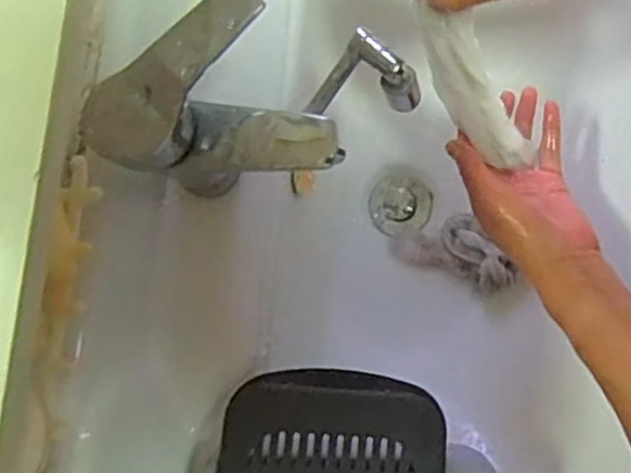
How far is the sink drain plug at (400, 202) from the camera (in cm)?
68.6
